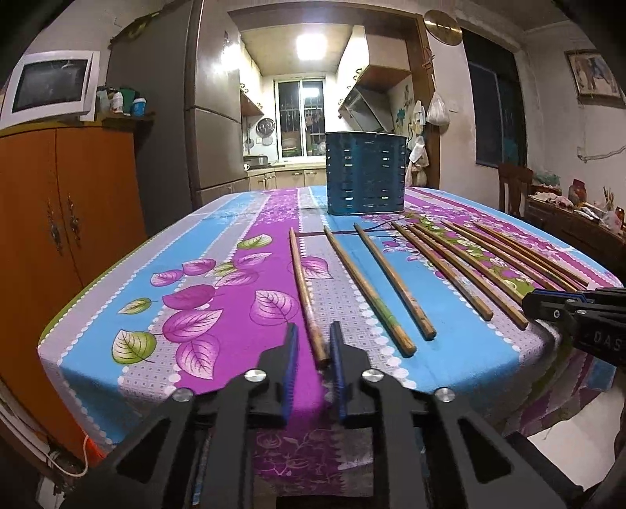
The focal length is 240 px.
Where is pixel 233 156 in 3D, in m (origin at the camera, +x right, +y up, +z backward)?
(-0.423, 0.590, -1.147)

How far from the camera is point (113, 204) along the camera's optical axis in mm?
619

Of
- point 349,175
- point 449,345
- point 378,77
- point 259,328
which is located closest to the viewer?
point 449,345

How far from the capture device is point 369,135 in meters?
0.342

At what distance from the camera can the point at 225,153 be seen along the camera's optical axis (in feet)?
3.400

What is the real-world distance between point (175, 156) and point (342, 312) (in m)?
0.987

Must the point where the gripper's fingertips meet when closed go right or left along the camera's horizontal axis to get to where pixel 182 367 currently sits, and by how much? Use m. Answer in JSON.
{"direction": "left", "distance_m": 0.072}

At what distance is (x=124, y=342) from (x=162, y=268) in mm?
127

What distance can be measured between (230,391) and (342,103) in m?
3.404

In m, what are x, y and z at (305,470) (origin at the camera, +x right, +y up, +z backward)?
(-0.004, -0.114, -0.099)

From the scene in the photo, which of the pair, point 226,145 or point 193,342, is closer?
point 193,342

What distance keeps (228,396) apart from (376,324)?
0.336 ft

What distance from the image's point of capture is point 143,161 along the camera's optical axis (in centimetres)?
78.9

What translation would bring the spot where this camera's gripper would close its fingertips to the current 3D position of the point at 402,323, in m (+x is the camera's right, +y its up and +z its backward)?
(0.057, -0.001, -0.011)

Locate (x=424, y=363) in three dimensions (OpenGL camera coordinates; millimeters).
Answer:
(59, -51, -110)

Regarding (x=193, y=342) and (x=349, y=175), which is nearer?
(x=193, y=342)

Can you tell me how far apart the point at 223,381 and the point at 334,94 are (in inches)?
158.17

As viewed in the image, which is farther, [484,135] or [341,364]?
[484,135]

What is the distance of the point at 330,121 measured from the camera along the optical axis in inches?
127.36

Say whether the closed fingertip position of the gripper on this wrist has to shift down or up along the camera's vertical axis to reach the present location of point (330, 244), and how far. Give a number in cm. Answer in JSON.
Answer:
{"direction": "up", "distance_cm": 6.0}

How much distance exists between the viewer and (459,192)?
59.48 inches

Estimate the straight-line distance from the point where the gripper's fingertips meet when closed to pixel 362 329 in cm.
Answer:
3.2

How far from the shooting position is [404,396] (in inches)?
2.49

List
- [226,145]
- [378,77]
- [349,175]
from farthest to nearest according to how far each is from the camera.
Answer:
[378,77], [226,145], [349,175]

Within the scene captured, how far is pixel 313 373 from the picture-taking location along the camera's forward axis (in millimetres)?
111

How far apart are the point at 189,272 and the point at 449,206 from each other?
0.538 meters

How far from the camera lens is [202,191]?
34.17 inches
